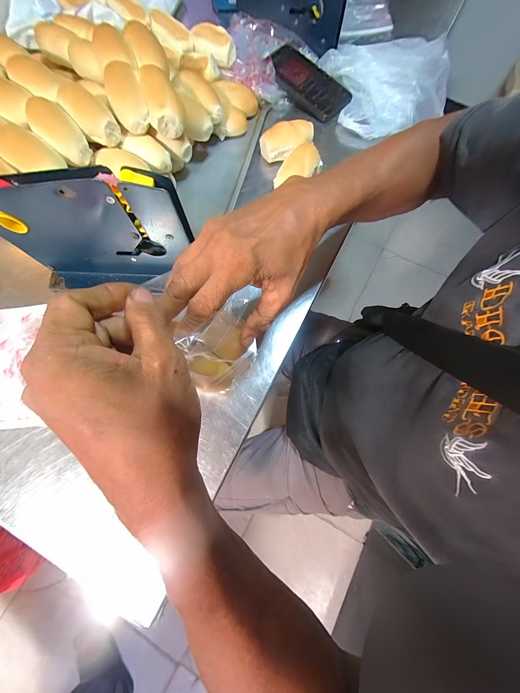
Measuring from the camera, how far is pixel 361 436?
0.31 meters

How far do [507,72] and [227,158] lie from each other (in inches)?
75.71

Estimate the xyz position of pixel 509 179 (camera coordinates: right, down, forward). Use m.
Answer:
(0.205, -0.137, 0.201)

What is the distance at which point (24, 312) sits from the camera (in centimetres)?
32.0

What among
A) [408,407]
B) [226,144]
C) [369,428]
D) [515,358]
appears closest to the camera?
[515,358]

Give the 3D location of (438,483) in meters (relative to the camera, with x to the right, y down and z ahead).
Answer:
(0.138, 0.106, 0.189)

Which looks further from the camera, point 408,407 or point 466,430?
point 408,407

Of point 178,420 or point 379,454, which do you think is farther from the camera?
point 379,454

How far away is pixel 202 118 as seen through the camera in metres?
0.36

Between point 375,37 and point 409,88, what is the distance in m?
0.16

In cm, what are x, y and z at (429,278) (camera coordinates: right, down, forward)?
(76.2, -30.5, 109.9)

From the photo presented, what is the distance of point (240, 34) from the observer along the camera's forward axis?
0.48 m

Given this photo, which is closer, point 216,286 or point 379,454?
point 216,286

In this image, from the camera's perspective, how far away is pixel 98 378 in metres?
0.11

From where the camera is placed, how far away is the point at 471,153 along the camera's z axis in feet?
0.72

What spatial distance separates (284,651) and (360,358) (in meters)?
0.31

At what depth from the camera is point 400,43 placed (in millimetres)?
414

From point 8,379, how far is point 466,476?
18.27 inches

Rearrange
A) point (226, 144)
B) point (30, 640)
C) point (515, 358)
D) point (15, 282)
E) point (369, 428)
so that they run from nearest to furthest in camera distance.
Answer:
point (515, 358), point (369, 428), point (15, 282), point (226, 144), point (30, 640)

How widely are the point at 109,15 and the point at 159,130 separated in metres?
0.28

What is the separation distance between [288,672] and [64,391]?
198 millimetres

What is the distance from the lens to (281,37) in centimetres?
43.9

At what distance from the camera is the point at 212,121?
1.230 ft
